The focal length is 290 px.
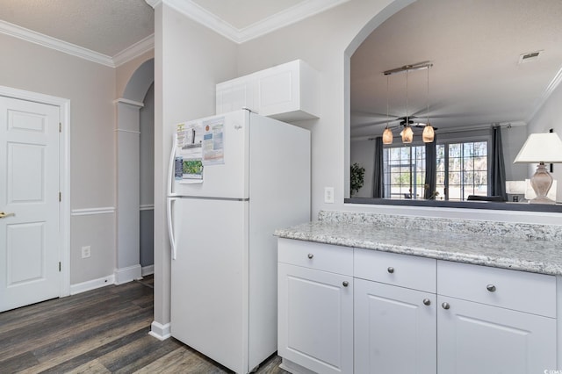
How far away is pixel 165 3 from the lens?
2223mm

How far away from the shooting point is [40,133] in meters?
2.86

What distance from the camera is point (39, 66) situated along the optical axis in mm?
2859

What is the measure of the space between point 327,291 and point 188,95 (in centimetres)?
185

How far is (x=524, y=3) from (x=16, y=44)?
451 cm

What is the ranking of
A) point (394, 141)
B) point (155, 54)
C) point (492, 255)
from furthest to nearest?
point (394, 141)
point (155, 54)
point (492, 255)

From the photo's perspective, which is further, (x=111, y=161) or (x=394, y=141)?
(x=394, y=141)

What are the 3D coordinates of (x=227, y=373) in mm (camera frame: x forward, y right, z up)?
(1794, -329, -1157)

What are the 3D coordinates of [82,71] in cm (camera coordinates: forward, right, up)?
(316, -217, 126)

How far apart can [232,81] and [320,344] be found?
2.08m

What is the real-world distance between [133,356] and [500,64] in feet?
16.2

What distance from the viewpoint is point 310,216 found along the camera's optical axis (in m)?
2.35

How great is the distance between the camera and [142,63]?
3.07 meters

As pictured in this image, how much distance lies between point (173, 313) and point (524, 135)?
332 inches

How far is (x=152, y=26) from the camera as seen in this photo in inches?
107

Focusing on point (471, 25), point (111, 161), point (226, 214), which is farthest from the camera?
point (111, 161)

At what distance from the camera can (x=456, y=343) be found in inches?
48.7

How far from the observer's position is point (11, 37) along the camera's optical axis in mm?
2693

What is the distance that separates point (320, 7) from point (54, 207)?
124 inches

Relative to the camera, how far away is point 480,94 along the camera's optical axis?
4914mm

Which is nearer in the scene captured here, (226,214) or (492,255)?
(492,255)

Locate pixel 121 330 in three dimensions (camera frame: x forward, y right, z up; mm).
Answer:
(2303, -1268, -1142)

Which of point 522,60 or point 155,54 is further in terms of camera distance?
point 522,60
